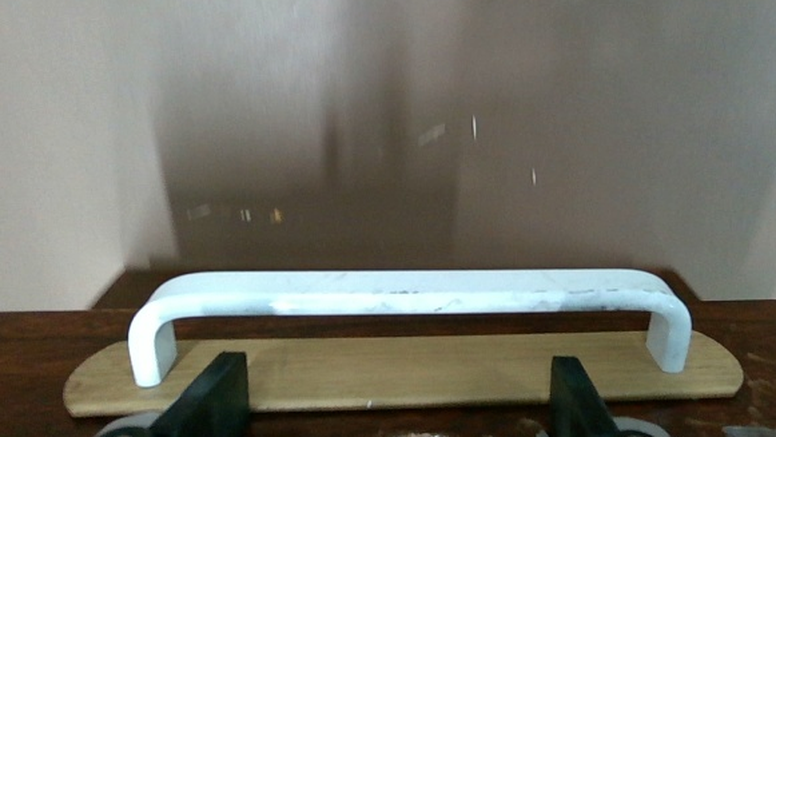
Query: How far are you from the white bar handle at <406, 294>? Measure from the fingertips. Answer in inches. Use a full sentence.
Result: The gap from the gripper tips to the white bar handle at <406, 294> is around 0.9 inches.
